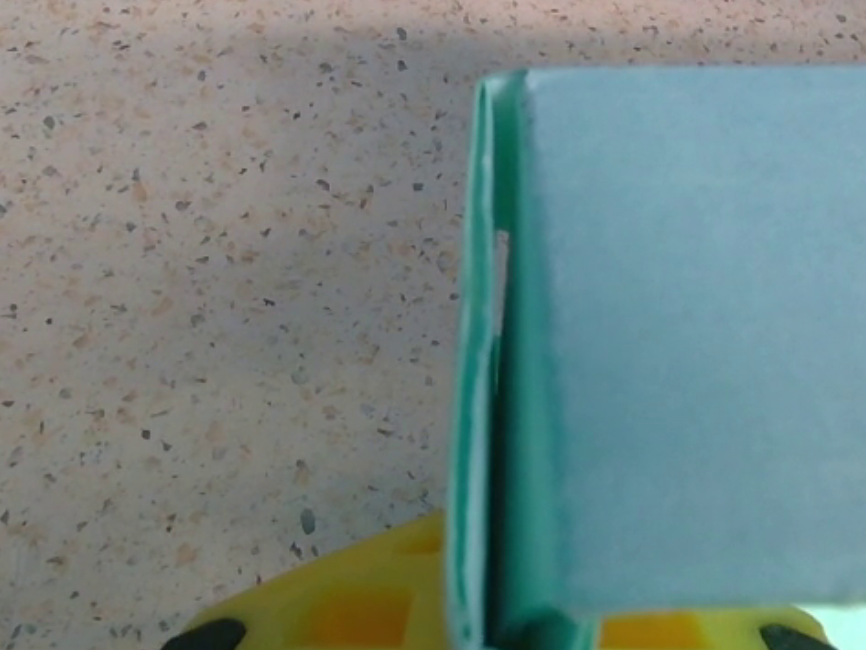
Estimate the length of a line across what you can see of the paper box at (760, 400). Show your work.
Real size: about 3.7 cm
Edge pixels: (760, 66), (760, 605)
Apparent size = 605 - 66 = 539 px
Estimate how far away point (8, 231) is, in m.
0.169
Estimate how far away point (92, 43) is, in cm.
19.1
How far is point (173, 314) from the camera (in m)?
0.171
